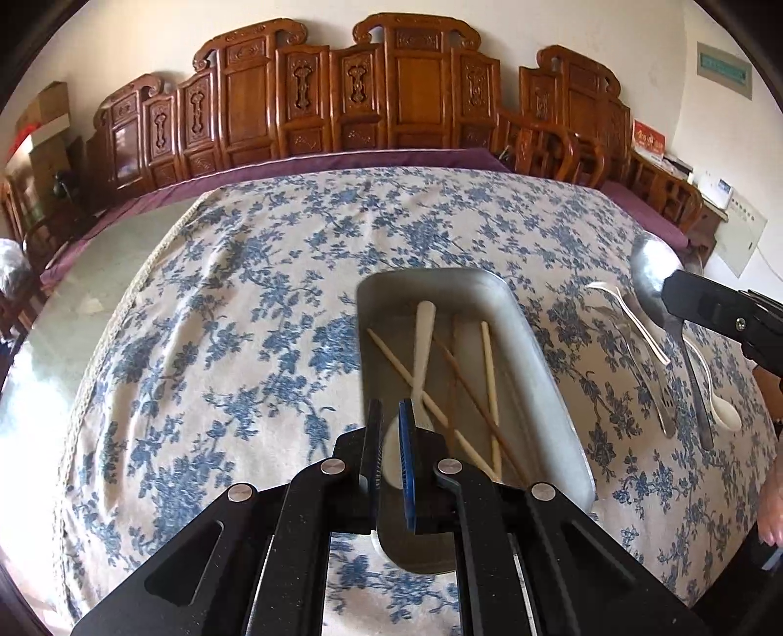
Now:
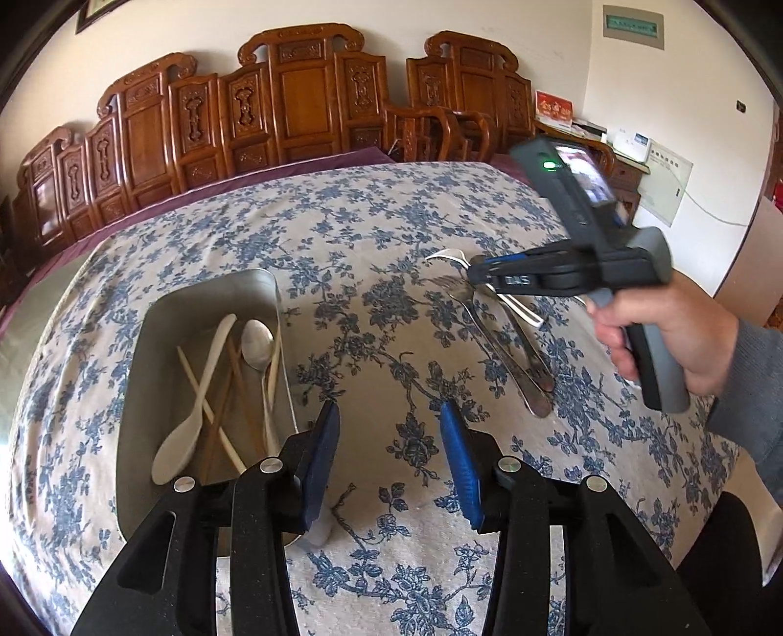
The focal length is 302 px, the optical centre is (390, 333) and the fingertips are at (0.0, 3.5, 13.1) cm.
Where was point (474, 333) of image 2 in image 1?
[629, 362]
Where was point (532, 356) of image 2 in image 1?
[663, 389]
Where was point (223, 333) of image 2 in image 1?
[427, 324]
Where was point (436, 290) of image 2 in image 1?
[600, 319]
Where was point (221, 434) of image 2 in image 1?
[459, 436]
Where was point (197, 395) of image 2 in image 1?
[413, 388]
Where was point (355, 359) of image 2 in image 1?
[554, 371]
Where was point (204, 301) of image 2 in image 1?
[410, 289]
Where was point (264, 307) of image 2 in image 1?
[473, 308]
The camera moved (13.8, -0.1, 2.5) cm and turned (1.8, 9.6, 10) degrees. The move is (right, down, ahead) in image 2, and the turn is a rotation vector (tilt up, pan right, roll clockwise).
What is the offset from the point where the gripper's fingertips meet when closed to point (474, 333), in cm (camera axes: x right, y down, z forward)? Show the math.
Same point in image 1: (629, 362)
Lens distortion: too large to triangulate
Estimated depth ≈ 25.8 cm
Right of the camera = (x - centre x) · depth / focal length = (474 - 390) · 25.8 / 302 = 7.2 cm
Down from the camera = (y - centre y) · depth / focal length = (333 - 333) · 25.8 / 302 = 0.0 cm
Offset = (right, down, depth) - fingertips = (7.2, 0.0, 25.8) - (0.0, 3.5, 13.1) = (7.2, -3.5, 12.7) cm
Between the fingers? no
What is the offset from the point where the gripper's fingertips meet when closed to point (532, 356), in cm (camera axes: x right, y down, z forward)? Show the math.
Same point in image 1: (663, 389)
Lens distortion: too large to triangulate
Estimated depth ≈ 24.0 cm
Right of the camera ≈ 12.2 cm
Down from the camera ≈ 2.1 cm
Offset = (right, down, depth) - fingertips = (12.2, 2.1, 24.0) - (0.0, 3.5, 13.1) = (12.2, -1.4, 10.9) cm
Between the fingers? no
